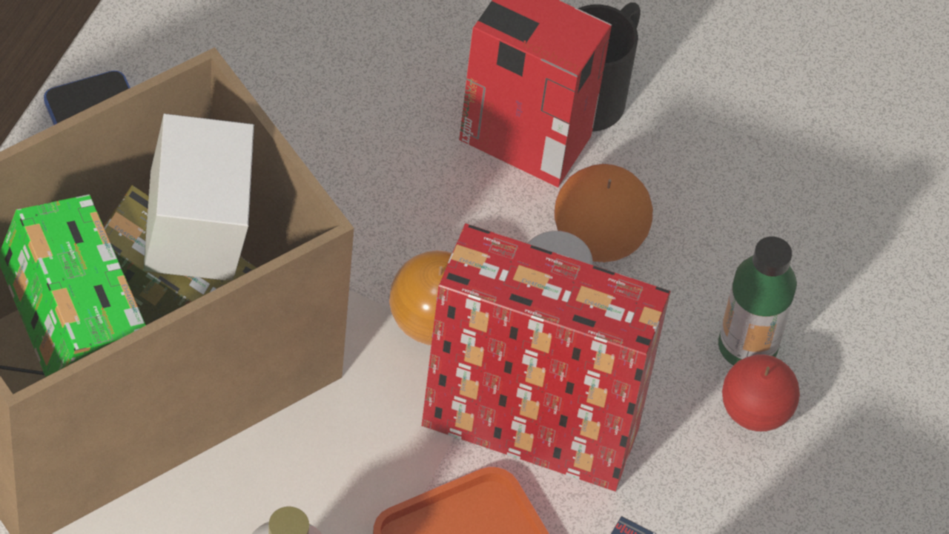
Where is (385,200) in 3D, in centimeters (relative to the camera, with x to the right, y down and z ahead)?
(-7.5, -5.6, 280.4)

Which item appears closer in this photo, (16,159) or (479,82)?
(16,159)

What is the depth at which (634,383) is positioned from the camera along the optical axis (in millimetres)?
2528

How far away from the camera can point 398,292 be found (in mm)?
2689

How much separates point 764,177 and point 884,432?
26.4 centimetres

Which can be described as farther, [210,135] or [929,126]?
[929,126]

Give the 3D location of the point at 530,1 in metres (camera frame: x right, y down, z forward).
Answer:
(0.046, -0.218, 2.728)

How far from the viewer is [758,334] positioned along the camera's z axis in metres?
2.693

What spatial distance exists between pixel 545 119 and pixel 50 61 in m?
0.822

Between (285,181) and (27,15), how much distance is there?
0.786m

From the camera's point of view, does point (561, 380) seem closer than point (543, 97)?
Yes

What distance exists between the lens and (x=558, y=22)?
2719 mm

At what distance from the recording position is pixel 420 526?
2632 millimetres

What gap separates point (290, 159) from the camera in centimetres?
255.2

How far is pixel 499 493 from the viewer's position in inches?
104.50

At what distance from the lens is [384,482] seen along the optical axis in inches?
104.54

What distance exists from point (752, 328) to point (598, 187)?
17.6 centimetres
